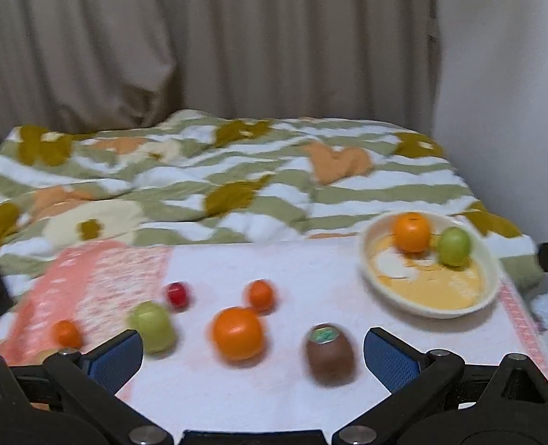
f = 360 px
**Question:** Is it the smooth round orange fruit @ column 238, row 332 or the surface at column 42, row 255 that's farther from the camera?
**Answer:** surface at column 42, row 255

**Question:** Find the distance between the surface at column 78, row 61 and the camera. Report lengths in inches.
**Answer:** 47.5

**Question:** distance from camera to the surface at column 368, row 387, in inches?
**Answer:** 12.4

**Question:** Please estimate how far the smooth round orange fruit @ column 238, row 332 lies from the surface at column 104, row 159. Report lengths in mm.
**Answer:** 966

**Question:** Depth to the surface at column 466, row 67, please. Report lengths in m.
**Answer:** 1.067

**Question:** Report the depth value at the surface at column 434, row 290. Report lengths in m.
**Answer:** 0.410

